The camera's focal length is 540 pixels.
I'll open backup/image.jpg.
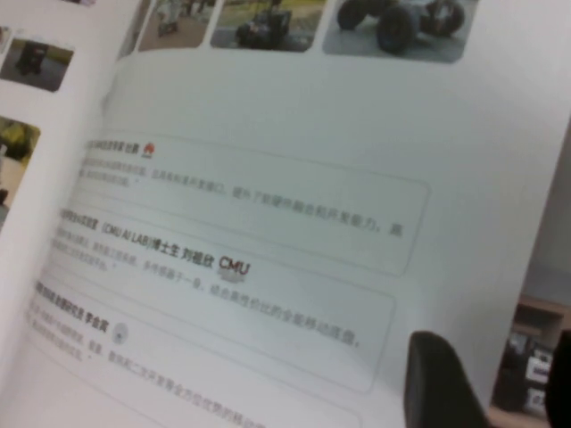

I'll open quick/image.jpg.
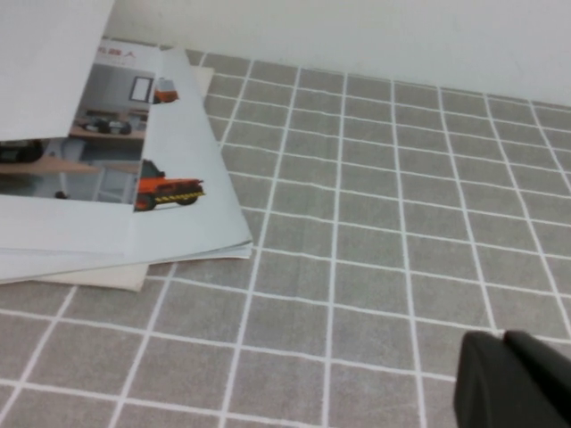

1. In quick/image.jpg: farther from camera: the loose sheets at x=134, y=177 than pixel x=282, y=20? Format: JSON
{"value": false}
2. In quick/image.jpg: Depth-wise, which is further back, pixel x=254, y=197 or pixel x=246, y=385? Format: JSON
{"value": "pixel x=254, y=197"}
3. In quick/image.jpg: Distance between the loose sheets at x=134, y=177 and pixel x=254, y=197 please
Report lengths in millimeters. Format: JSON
{"value_mm": 84}
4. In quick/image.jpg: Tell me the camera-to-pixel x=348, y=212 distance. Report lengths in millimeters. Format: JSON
{"value_mm": 391}
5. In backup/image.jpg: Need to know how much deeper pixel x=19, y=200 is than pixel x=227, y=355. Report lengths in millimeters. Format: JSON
{"value_mm": 98}
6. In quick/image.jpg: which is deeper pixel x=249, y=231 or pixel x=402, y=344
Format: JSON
{"value": "pixel x=249, y=231"}
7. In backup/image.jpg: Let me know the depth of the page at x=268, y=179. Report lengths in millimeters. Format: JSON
{"value_mm": 156}
